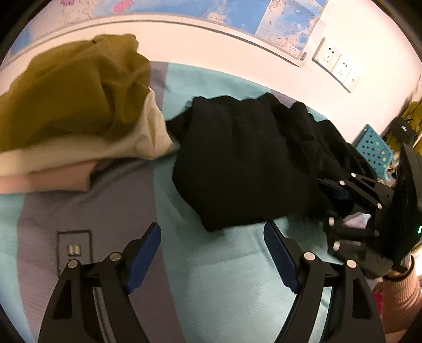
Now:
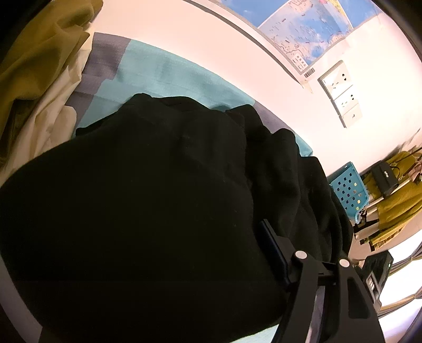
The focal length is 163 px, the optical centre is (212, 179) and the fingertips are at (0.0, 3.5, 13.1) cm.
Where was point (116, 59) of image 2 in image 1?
[162, 78]
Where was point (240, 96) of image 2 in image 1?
[259, 88]
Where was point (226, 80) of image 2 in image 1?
[245, 79]
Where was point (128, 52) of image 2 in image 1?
[170, 72]
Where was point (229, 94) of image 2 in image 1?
[250, 88]
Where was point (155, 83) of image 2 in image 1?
[198, 90]
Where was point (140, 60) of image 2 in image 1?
[181, 77]
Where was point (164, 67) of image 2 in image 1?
[200, 78]
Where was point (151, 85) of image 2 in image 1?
[195, 92]
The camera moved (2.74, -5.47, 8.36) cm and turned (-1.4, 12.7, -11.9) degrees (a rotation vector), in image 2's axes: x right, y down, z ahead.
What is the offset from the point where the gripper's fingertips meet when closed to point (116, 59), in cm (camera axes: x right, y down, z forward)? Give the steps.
In image 1: (162, 78)
Lens distortion: too large to triangulate
Depth by eye ≈ 15.3 cm
Right of the camera ≈ -13.6 cm
Down from the camera ≈ -17.0 cm
Offset = (right, down, depth) - fingertips = (-13.6, -17.0, 15.3) - (0.0, 3.5, 13.1) = (-13.6, -20.5, 2.2) cm
Between the fingers? no
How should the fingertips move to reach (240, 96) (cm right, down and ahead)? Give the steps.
In image 1: (259, 88)
Lens distortion: too large to triangulate
Depth by eye ≈ 26.8 cm
Right of the camera ≈ 5.2 cm
Down from the camera ≈ -15.1 cm
Offset = (right, down, depth) - fingertips = (5.2, -15.1, 26.8) - (0.0, 3.5, 13.1) = (5.2, -18.6, 13.7) cm
Between the fingers? no
